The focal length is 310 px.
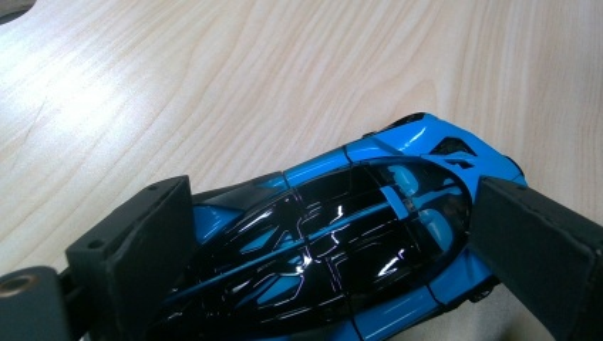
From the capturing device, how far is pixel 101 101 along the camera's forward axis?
0.527 feet

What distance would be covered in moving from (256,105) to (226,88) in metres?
0.021

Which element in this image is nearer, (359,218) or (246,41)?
(359,218)

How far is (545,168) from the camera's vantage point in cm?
14.0

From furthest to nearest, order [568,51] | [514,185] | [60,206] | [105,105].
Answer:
[568,51] > [105,105] > [60,206] > [514,185]

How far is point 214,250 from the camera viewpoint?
93 mm

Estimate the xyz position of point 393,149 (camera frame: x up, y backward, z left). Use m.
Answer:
(0.008, -0.116, -0.034)

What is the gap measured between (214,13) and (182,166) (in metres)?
0.115

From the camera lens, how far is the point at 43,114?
156mm

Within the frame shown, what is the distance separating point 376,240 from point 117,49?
0.185m

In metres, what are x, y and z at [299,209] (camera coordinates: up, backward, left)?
(-0.012, -0.094, 0.001)

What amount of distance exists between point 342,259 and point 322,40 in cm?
14.3

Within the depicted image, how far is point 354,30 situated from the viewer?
189 millimetres

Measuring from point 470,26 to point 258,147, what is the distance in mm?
155

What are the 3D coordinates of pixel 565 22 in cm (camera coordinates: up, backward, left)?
(9.4, -19.4, -16.6)

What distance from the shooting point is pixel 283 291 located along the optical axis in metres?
0.085

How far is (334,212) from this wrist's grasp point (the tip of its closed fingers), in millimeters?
22

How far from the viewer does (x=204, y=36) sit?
18.7 centimetres

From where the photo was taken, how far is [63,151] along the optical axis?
0.145 meters

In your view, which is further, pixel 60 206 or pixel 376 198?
pixel 60 206

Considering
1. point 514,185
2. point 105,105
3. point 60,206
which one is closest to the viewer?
point 514,185

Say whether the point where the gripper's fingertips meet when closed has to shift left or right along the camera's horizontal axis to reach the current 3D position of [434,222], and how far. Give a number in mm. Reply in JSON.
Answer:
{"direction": "right", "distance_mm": 33}

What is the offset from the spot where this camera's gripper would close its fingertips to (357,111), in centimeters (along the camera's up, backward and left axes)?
(3.8, -4.3, -1.9)

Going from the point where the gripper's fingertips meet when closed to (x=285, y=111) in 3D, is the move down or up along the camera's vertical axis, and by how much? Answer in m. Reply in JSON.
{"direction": "up", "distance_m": 0.038}

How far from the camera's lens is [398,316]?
3.43 inches

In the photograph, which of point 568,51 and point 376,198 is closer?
point 376,198

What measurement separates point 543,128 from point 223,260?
0.162 meters
